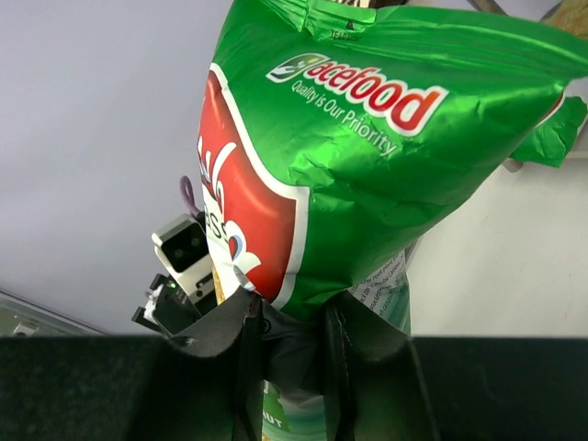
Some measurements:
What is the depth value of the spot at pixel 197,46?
About 0.785 meters
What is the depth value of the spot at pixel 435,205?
About 0.084 meters
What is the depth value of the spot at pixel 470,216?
About 0.635 meters
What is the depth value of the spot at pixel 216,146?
About 0.107 meters
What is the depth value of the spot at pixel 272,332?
About 0.104 meters
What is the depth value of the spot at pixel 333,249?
About 0.087 meters
